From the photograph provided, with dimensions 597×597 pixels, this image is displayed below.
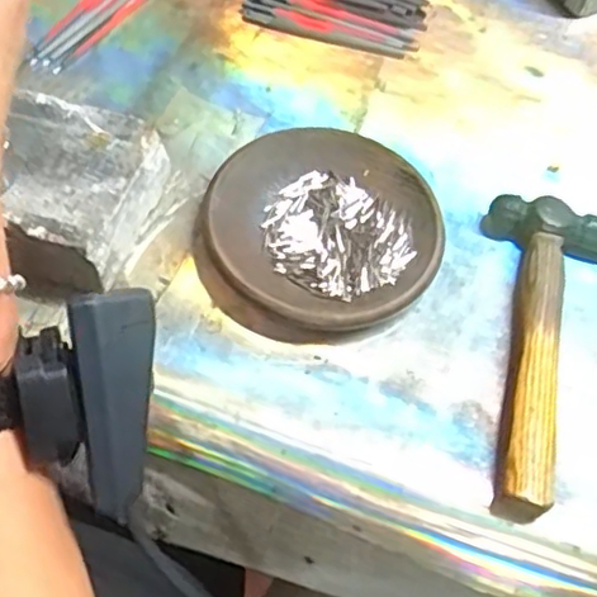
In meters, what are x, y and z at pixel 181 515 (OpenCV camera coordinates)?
(-0.053, 0.097, 0.350)

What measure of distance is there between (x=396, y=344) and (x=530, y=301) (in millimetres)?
65

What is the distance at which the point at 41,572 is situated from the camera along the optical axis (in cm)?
24.8

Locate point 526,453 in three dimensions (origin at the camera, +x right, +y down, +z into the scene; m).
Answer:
(0.091, 0.061, 0.304)

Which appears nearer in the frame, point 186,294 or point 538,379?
point 538,379

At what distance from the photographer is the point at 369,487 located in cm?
32.5

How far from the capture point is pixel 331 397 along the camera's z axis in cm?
33.0

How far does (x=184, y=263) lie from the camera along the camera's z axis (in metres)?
0.361

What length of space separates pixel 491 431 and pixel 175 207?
0.186m

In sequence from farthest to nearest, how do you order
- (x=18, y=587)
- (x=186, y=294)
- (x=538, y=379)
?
(x=186, y=294), (x=538, y=379), (x=18, y=587)

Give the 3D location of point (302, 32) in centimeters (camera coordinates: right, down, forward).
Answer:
(0.2, -16.5, 45.0)

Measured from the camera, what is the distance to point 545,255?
357 millimetres

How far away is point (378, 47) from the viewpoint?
44.7cm

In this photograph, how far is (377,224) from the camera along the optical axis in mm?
374

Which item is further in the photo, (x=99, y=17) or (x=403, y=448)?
(x=99, y=17)

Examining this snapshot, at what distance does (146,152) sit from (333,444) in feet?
0.518

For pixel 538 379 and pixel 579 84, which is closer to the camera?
pixel 538 379

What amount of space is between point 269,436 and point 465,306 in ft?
0.360

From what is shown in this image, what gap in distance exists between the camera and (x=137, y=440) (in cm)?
26.3

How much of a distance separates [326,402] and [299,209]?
0.334 ft

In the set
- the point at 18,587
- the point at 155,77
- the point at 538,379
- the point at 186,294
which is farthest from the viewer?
the point at 155,77

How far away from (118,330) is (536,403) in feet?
0.572

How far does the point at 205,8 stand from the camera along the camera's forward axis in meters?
0.459
